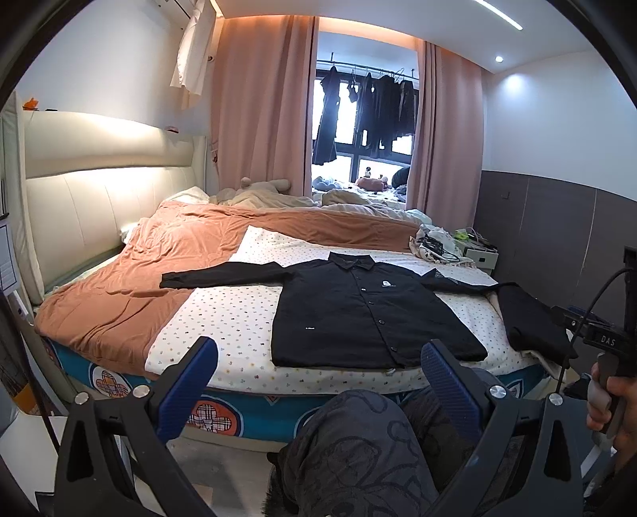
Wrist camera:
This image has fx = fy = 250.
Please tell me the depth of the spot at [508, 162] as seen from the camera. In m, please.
Around 1.50 m.
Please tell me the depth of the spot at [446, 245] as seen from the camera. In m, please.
Around 1.20 m.
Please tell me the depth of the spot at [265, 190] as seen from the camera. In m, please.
Around 1.62 m.
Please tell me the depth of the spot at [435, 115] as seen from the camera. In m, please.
Around 1.64 m.
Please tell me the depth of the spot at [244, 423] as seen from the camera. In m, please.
Around 0.44 m.
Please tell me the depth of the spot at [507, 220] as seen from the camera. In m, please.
Around 1.60 m.
